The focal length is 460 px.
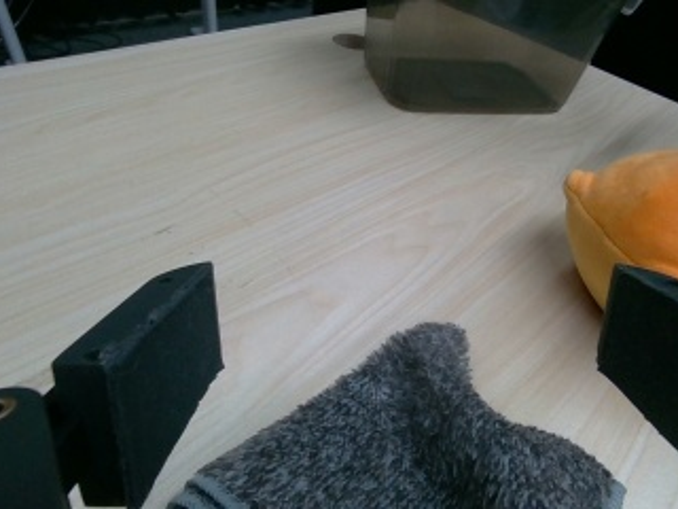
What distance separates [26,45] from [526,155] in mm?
2114

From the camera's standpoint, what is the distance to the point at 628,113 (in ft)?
1.593

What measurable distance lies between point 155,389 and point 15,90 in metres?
0.415

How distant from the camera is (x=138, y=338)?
0.066 meters

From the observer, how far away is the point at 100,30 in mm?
2008

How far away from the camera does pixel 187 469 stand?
189 millimetres

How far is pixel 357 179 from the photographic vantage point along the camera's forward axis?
0.342 m

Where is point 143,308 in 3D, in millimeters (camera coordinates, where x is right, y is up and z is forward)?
(-30, -8, 74)

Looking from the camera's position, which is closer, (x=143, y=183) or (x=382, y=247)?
(x=382, y=247)

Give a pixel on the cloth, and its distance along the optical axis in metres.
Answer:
(418,435), 0.183 metres

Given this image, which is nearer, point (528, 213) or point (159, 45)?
point (528, 213)

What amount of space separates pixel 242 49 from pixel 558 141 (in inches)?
13.00

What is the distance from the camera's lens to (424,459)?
0.576 ft

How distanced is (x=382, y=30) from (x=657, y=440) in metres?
0.378

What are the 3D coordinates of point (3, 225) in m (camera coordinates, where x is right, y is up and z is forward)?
(-0.192, 0.016, 0.275)

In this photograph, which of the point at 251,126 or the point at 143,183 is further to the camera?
the point at 251,126

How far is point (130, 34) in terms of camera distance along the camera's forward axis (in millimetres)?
2093

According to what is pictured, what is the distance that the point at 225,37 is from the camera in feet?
1.649
